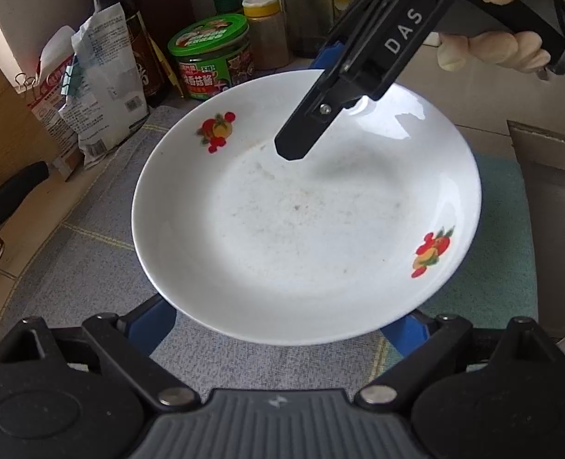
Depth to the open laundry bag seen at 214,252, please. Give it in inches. No open laundry bag in view, so I can't say.
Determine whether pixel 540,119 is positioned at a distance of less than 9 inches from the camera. no
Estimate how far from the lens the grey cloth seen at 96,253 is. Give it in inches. about 11.0 inches
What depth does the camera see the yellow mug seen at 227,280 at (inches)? There isn't a yellow mug in this view.
